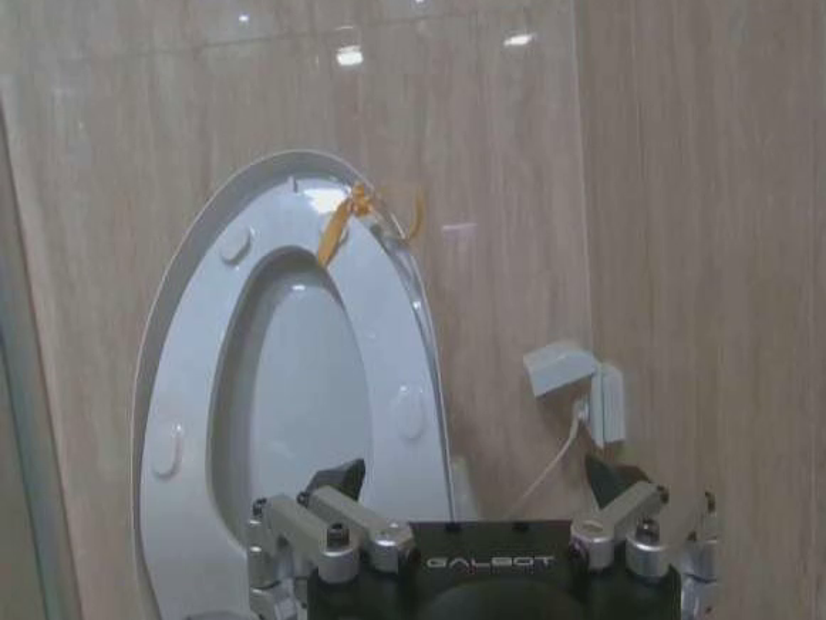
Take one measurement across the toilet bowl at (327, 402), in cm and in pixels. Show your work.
True size ≈ 38.3 cm
Edge pixels: (132, 422), (439, 391)
Size in the image = √((439 − 132)² + (422 − 391)²) = 309 px
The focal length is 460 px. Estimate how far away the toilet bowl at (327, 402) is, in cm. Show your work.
Distance from the camera = focal length × true size / size in the image = 460 × 38.3 / 309 = 57.0 cm
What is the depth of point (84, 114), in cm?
84.2
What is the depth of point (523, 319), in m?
0.886
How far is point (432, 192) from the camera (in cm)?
87.9
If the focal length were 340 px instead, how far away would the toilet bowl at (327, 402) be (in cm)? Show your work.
Distance from the camera = focal length × true size / size in the image = 340 × 38.3 / 309 = 42.1 cm
